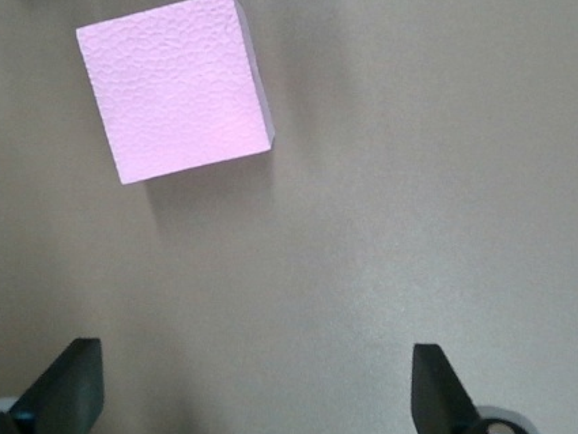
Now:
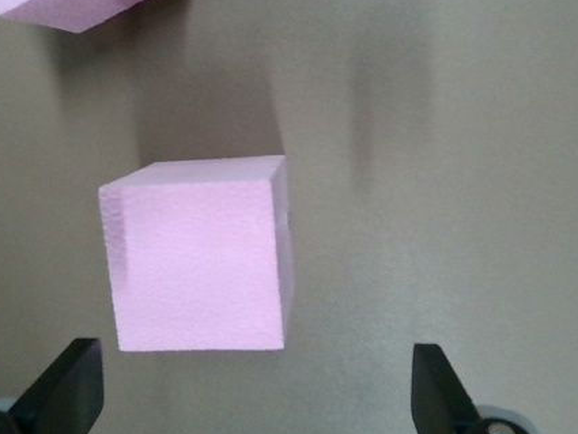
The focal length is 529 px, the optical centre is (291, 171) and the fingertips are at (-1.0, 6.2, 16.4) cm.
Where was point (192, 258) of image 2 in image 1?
[173, 79]
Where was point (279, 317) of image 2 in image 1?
[262, 123]
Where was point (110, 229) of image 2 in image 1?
[93, 66]
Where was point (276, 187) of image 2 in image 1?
[238, 9]
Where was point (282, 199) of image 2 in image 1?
[244, 24]
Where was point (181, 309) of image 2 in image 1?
[170, 130]
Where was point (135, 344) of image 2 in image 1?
[134, 174]
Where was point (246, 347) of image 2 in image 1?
[237, 156]
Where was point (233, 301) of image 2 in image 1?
[217, 114]
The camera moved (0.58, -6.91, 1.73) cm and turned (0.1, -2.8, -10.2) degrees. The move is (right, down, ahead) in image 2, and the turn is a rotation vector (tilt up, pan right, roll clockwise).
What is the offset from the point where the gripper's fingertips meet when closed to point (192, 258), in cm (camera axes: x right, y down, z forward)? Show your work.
In image 1: (173, 79)
Lens distortion: small
Without the rotation = (173, 79) rotated by (-0.1, 2.8, 10.2) degrees = (218, 64)
Parallax in y = 64 - 258 = -194 px
Pixels from centre = 64 - 171 = -107 px
Depth = (focal length * move down - pixels from centre * move ahead) / parallax = (529 * (-6.91) - (-107) * 1.73) / (-194) = (-3655.39 - (-185.11)) / (-194) = -3470.28 / (-194) = 17.9 cm
Right of the camera = (x - centre x) * depth / focal length = (192 - 291) * 17.9 / 529 = -3.3 cm
Down from the camera = (y - centre y) * depth / focal length = (258 - 171) * 17.9 / 529 = 2.9 cm
From the fingertips = (right, down, depth) - fingertips = (-3.3, 2.9, 17.9) - (-1.0, 6.2, 16.4) = (-2.3, -3.3, 1.5) cm
If I closed now, would that point be between the fingertips? no
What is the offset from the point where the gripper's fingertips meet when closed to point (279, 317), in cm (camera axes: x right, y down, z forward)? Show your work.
In image 1: (262, 123)
Lens distortion: small
Without the rotation = (262, 123) rotated by (-0.1, 2.8, 10.2) degrees = (297, 122)
Parallax in y = 122 - 317 = -195 px
Pixels from centre = 122 - 171 = -49 px
Depth = (focal length * move down - pixels from centre * move ahead) / parallax = (529 * (-6.91) - (-49) * 1.73) / (-195) = (-3655.39 - (-84.77)) / (-195) = -3570.62 / (-195) = 18.3 cm
Right of the camera = (x - centre x) * depth / focal length = (279 - 291) * 18.3 / 529 = -0.4 cm
Down from the camera = (y - centre y) * depth / focal length = (317 - 171) * 18.3 / 529 = 5.1 cm
From the fingertips = (right, down, depth) - fingertips = (-0.4, 5.1, 18.3) - (-1.0, 6.2, 16.4) = (0.6, -1.1, 1.9) cm
If I closed now, would that point be between the fingertips? no
